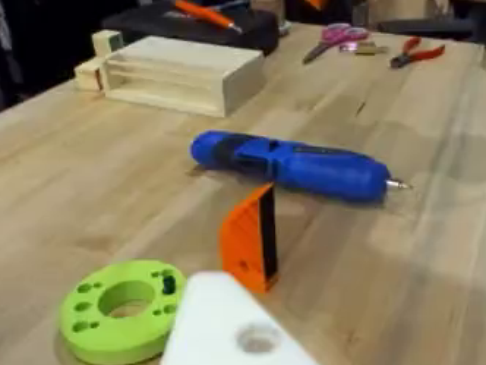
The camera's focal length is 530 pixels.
length of the pale wooden slotted box: 20.8cm.
nearest pick (the lime-green disc, the pale wooden slotted box): The lime-green disc.
distance the lime-green disc at (111, 340) to the pale wooden slotted box at (189, 76): 40.8cm.
